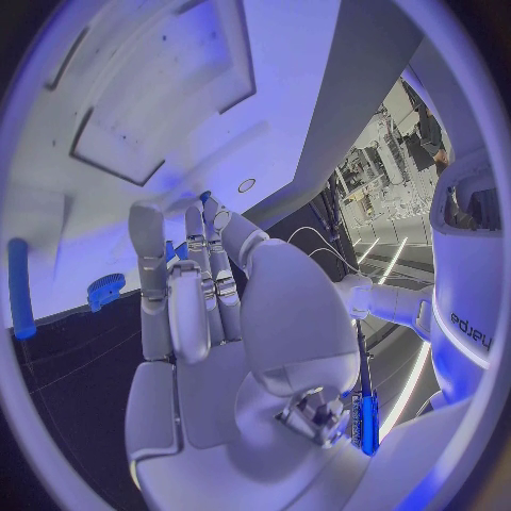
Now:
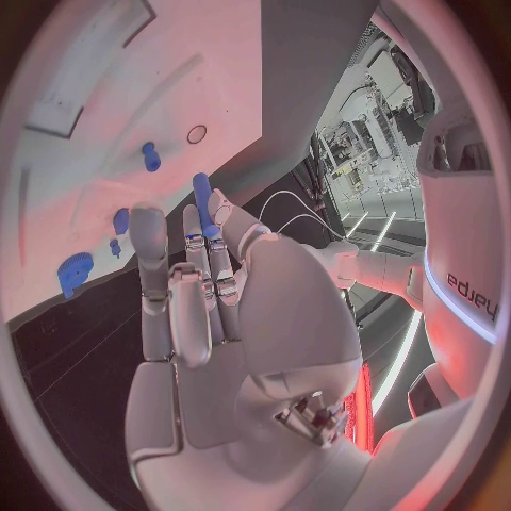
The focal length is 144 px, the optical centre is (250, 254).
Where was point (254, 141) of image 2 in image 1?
[286, 184]
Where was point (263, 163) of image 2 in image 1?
[287, 200]
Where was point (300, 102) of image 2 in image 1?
[328, 152]
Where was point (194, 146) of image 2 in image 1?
[241, 194]
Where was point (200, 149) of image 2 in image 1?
[245, 195]
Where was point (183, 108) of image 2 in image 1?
[241, 164]
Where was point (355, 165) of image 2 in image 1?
[366, 191]
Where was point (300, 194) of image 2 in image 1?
[318, 227]
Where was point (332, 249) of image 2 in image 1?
[348, 283]
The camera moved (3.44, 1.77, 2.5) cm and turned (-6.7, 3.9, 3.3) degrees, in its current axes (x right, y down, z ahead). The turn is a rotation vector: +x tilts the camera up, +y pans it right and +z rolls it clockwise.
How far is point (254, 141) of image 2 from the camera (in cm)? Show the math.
Match in image 1: (286, 184)
Lens distortion: too large to triangulate
Depth ≈ 21.2 cm
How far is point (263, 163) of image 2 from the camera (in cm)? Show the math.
Match in image 1: (287, 200)
Lens distortion: too large to triangulate
Depth ≈ 32.9 cm
